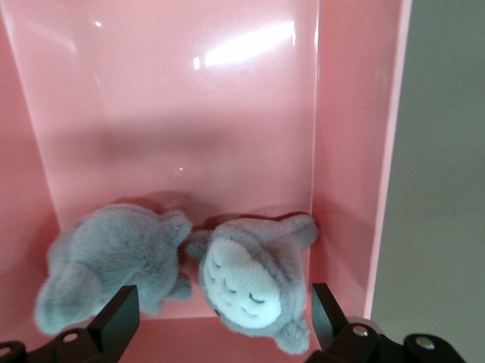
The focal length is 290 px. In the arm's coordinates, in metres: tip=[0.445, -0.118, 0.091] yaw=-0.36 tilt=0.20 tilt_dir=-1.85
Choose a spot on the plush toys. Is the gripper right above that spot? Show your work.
Plush toys: pixel (250, 280)
Spot straight below the gripper: (227, 249)
Error right in the picture ≈ 0.015 m
Error up in the picture ≈ -0.015 m
Picture right, in the arm's axes = (cos(yaw), sin(yaw)) = (cos(-0.36), sin(-0.36)) = (0.936, -0.352)
Picture up, in the arm's axes = (-sin(yaw), cos(yaw)) = (0.352, 0.936)
Move = error right × picture right + error up × picture up = 0.015 × (0.936, -0.352) + (-0.015) × (0.352, 0.936) = (0.009, -0.019) m
Goal = tip + move = (0.445, -0.118) + (0.009, -0.019) = (0.454, -0.137) m
Distance to move = √(0.009² + (-0.019)²) = 0.021 m
Lined up (within 0.02 m)? 0.021 ≥ 0.02, so no
